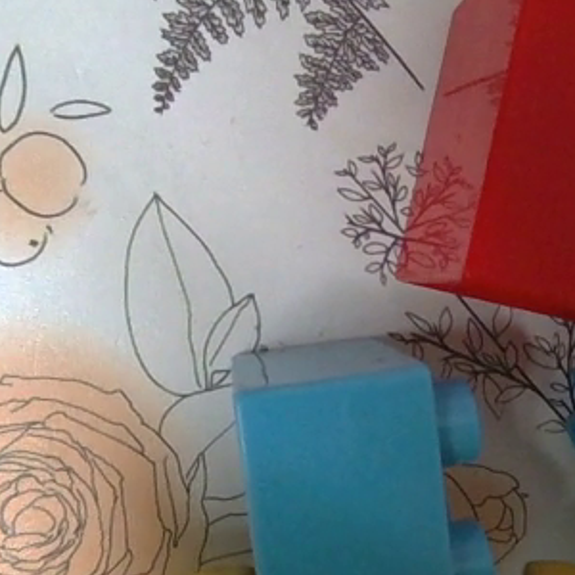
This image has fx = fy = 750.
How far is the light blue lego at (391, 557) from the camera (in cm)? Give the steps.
True size ≈ 2.3 cm
Edges: (258, 572), (486, 547)
Apparent size = sqrt((486 - 258)^2 + (572 - 547)^2) = 229 px
Depth = focal length * true size / apparent size = 750 * 2.3 / 229 = 7.5 cm
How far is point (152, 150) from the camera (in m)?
0.10
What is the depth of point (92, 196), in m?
0.10
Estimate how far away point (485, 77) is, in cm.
7.9
